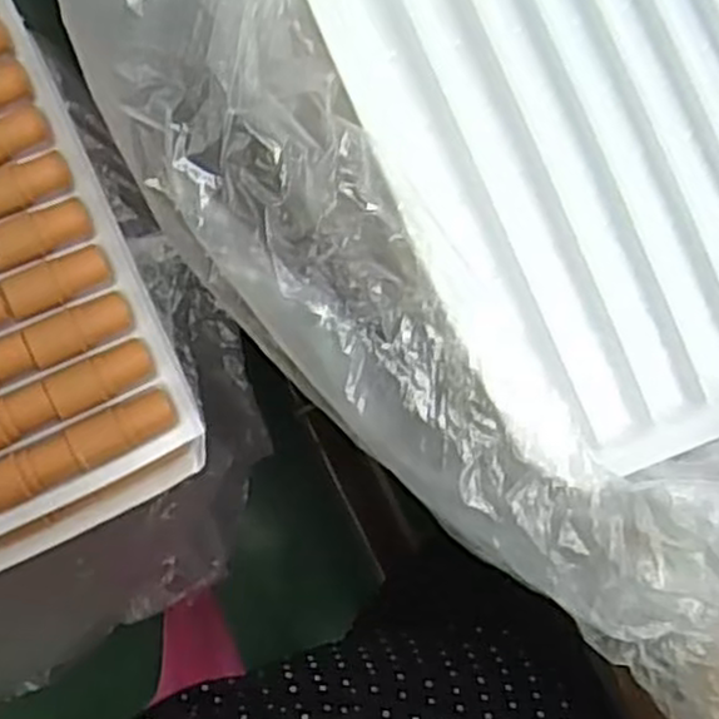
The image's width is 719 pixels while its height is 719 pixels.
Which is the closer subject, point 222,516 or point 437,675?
point 437,675

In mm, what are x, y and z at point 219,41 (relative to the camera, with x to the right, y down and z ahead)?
(-49, -109, 306)

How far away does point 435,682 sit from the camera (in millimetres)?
498

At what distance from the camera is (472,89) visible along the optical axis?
1.267 ft

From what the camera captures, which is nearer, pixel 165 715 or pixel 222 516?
pixel 165 715

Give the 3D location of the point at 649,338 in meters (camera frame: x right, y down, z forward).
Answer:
(0.115, -0.008, 0.393)

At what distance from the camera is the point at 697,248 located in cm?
41.1

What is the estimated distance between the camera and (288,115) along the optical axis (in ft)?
1.045

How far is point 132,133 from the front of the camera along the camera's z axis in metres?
0.332

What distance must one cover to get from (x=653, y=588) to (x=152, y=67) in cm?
25.4

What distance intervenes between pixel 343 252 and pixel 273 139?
0.046 metres

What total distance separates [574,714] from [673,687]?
0.163m

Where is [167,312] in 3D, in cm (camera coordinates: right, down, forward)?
(-12.7, -3.1, 57.7)

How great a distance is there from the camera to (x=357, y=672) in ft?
1.619

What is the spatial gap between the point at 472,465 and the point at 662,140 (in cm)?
18.5

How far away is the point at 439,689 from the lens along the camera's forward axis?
0.492 meters

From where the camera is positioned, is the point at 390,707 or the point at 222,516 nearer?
the point at 390,707

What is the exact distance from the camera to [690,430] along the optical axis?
1.242ft

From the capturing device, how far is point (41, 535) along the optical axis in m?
0.487

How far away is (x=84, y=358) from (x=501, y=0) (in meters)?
0.269

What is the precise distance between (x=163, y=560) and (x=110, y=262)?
0.271 meters
